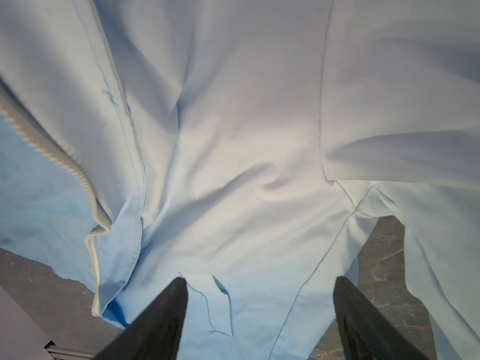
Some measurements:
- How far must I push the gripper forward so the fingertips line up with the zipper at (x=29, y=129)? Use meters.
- The zipper at (x=29, y=129): 0.027 m.
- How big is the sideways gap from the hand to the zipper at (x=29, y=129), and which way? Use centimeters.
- Should be 10.0 cm left.
